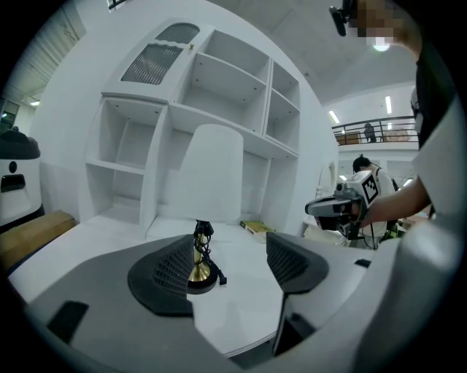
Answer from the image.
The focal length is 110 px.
> is the shade thinner than 7 centimetres across
Return a boolean.
false
